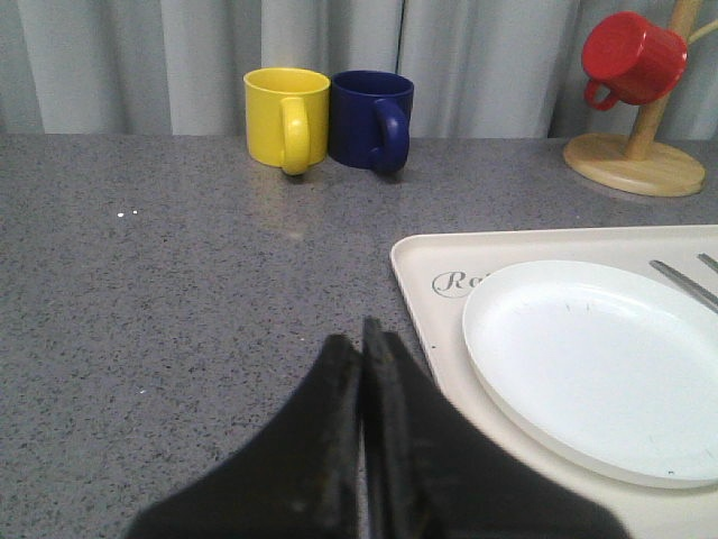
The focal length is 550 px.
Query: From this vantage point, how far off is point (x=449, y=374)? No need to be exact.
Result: Somewhere near 34 centimetres.
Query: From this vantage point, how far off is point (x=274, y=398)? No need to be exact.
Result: Somewhere near 31 centimetres.
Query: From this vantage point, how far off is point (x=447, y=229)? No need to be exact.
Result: Somewhere near 49 centimetres.
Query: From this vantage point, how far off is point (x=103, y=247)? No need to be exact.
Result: Somewhere near 43 centimetres.
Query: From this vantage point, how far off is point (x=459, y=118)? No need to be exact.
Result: Somewhere near 68 centimetres.
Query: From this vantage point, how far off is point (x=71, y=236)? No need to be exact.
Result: Somewhere near 44 centimetres.
